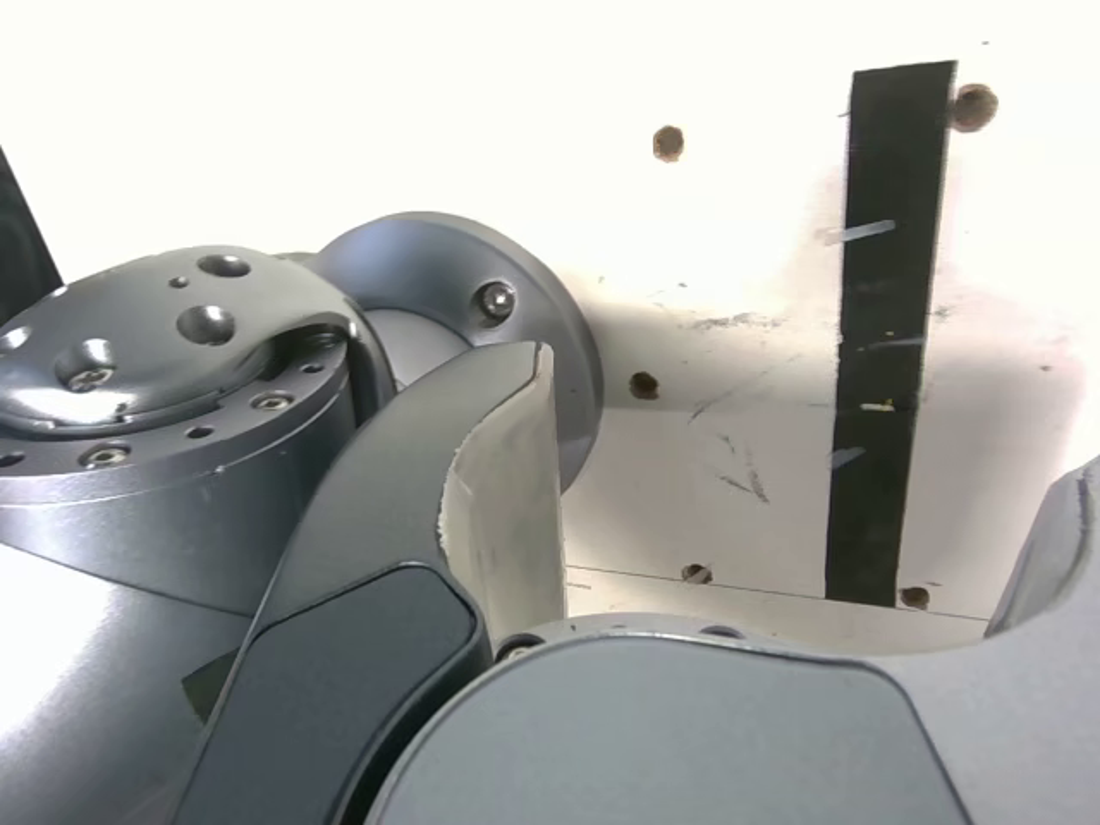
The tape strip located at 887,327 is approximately 2.0 cm in width.
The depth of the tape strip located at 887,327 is 16.9 cm.
